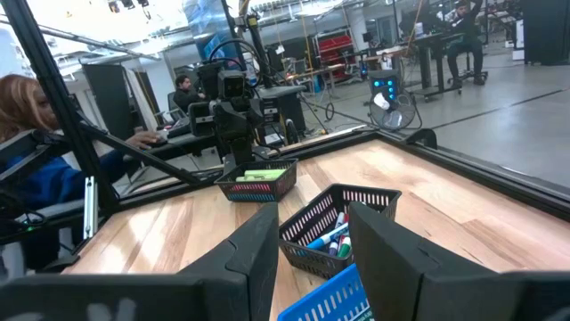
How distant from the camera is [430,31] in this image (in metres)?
4.086

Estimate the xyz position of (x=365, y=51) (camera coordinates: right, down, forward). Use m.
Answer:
(1.153, -1.629, 4.197)

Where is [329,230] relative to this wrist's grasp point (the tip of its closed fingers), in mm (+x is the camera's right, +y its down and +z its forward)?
(52, 81, 319)

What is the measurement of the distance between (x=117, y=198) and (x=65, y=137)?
0.182m

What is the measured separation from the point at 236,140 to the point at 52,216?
51.3cm

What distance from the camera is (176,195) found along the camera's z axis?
74.2 centimetres

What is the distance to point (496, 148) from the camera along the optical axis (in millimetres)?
2468

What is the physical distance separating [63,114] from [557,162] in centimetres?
281.9

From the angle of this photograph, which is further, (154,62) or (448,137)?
(154,62)

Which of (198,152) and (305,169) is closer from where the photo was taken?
(305,169)

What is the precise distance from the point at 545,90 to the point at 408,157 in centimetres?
389.0

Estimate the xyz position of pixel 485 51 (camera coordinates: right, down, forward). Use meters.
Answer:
(2.940, -1.648, 4.219)

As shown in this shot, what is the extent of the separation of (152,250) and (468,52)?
4859mm

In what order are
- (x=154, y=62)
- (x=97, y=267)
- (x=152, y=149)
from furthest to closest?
1. (x=154, y=62)
2. (x=152, y=149)
3. (x=97, y=267)

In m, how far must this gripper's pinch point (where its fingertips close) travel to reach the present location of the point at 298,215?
0.295

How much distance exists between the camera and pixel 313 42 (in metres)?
4.164

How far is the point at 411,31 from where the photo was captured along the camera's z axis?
409.1 cm

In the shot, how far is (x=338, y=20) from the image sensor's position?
164.99 inches

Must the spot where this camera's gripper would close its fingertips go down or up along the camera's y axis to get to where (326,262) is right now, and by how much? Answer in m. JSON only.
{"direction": "down", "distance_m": 0.094}

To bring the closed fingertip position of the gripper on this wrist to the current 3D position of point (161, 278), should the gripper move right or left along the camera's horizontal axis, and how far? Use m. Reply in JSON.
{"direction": "left", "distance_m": 0.026}

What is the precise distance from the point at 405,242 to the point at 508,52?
535.0cm

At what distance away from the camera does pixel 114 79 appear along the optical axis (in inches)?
131.49

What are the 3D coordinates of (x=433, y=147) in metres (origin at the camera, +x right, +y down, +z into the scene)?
(0.329, -0.035, 0.645)

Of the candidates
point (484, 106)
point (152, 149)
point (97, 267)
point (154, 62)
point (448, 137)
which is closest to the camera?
point (97, 267)

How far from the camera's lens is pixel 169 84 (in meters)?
4.163

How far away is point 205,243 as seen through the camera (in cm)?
48.6

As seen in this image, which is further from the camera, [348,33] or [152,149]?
[348,33]
